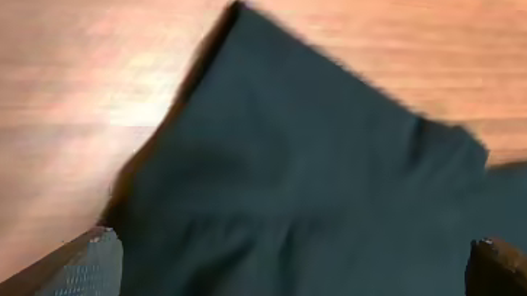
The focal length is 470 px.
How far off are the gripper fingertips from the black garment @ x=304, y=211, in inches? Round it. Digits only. 6
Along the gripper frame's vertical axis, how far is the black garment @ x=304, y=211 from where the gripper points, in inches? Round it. down by 4
